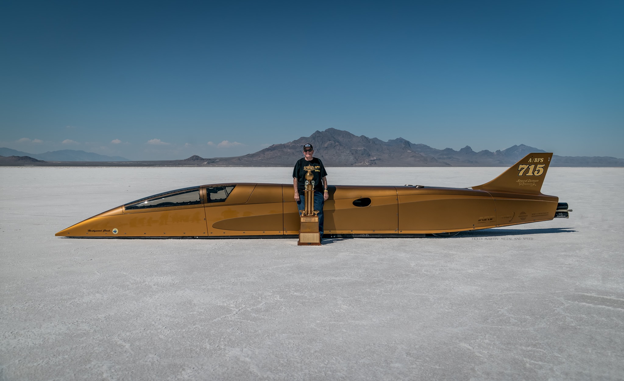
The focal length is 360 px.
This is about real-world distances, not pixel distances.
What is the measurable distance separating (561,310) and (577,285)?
1025 millimetres

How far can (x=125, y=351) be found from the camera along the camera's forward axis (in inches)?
115

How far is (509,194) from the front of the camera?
7500 millimetres

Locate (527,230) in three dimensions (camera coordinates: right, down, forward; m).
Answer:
(4.92, 0.91, 8.26)

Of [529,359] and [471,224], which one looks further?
[471,224]

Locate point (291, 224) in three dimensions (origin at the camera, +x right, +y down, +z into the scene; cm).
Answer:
(-40, 65, 700)

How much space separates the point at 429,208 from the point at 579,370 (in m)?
4.53

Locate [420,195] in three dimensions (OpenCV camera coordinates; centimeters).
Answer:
(214, 10, 714)

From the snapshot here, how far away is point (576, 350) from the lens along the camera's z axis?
2.95 meters

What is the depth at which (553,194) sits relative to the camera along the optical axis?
58.1ft

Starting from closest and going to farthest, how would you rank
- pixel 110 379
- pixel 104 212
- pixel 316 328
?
pixel 110 379
pixel 316 328
pixel 104 212

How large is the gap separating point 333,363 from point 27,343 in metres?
2.60

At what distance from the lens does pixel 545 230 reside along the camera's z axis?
8.29 m

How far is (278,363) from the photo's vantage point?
9.07 ft

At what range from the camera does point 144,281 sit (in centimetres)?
463

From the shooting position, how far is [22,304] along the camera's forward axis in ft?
12.8

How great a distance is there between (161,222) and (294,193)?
102 inches

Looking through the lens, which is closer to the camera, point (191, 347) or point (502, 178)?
point (191, 347)

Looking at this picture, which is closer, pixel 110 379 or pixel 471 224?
pixel 110 379

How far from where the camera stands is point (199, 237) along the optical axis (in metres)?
6.97

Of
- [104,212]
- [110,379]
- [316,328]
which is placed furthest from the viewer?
[104,212]

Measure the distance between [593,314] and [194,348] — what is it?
384cm

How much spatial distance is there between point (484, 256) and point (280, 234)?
3596 millimetres
